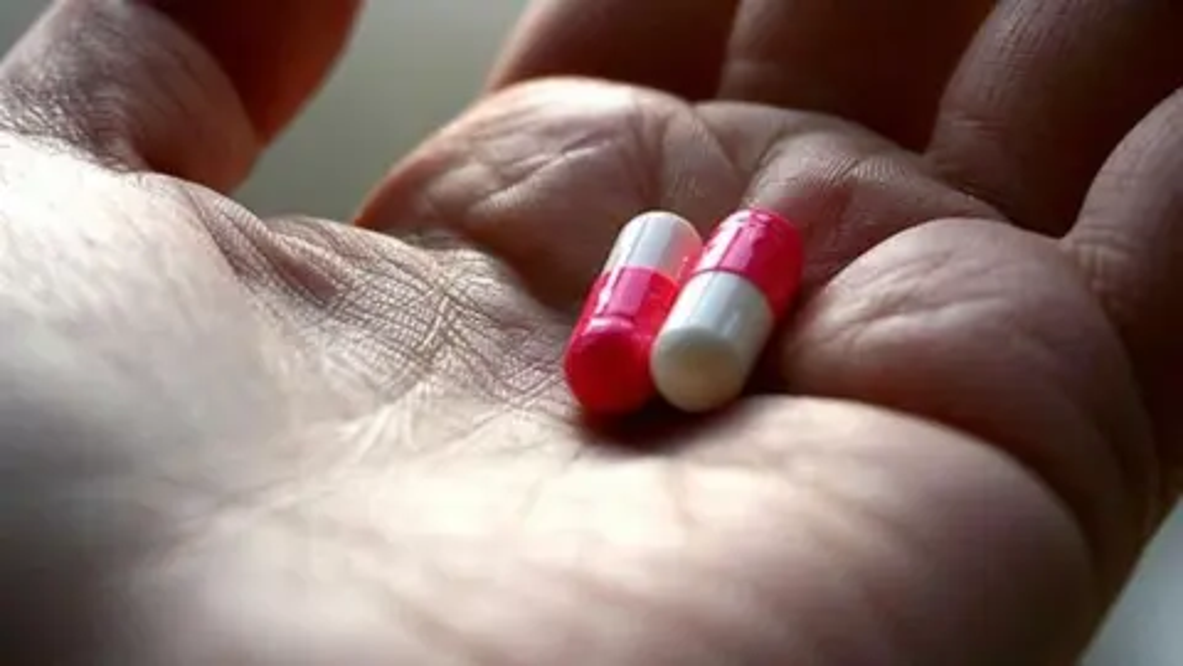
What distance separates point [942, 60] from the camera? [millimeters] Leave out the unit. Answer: 308
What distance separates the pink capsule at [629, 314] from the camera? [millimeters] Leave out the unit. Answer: 267
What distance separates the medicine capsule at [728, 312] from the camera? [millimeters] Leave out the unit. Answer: 264
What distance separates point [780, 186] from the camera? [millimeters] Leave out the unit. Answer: 289
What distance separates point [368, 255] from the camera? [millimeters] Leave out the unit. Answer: 288
